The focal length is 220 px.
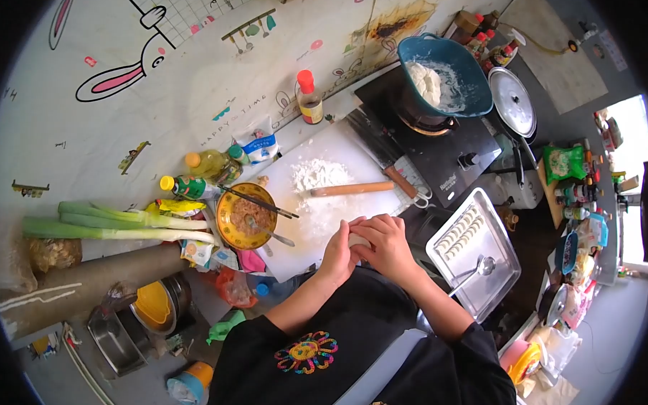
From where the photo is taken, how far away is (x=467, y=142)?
0.548m

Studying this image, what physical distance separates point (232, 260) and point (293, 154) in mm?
393

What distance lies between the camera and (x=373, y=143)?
0.645 metres

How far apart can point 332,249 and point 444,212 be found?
0.946 metres

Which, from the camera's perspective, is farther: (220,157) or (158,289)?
(158,289)

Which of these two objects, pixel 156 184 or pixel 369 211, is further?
pixel 369 211

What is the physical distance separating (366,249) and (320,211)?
0.935 feet

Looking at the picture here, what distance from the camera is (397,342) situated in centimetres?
26.1

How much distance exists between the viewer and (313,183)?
639 millimetres

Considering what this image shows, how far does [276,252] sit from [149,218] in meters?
0.383

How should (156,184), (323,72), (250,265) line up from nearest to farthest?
(156,184)
(323,72)
(250,265)

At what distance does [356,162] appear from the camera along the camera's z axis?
2.111 feet

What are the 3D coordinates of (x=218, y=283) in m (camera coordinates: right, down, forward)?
(-0.571, 0.436, 1.044)

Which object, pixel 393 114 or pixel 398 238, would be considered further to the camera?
pixel 393 114

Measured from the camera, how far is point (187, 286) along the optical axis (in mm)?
869

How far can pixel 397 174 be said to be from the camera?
0.618 metres

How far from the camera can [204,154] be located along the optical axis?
0.470 meters

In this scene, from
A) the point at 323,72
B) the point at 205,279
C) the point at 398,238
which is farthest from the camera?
the point at 205,279

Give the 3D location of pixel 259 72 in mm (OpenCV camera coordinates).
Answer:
(-129, -265, 380)

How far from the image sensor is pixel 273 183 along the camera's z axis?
2.167ft

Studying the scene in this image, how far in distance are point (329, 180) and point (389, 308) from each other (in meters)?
0.392

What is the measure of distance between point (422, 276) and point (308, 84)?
0.461m

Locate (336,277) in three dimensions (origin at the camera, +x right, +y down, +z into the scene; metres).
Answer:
(0.021, 0.124, 0.353)
